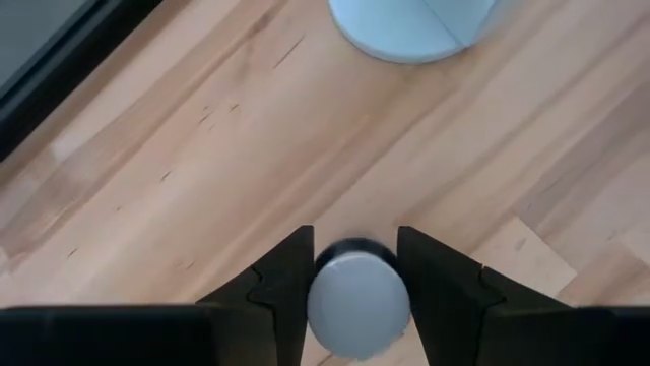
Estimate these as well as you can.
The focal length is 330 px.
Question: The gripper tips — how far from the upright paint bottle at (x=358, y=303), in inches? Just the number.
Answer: 1.1

